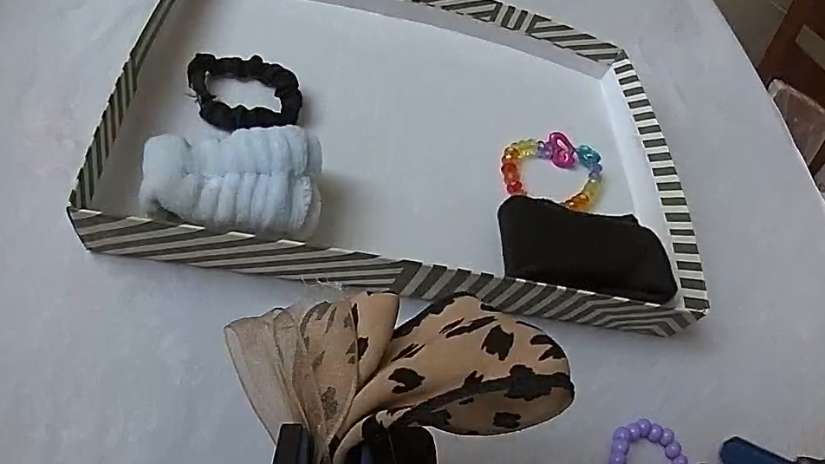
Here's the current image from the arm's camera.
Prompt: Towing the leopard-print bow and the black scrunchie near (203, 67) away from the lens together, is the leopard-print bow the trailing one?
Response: yes

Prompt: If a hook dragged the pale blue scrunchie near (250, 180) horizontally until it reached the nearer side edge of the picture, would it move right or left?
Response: left

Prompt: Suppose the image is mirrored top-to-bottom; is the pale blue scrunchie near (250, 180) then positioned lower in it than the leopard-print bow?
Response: yes

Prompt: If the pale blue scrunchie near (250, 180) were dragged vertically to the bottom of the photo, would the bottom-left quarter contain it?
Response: yes

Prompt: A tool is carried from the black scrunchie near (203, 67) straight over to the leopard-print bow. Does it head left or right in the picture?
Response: right

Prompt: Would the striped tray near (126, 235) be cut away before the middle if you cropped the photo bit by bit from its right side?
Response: no

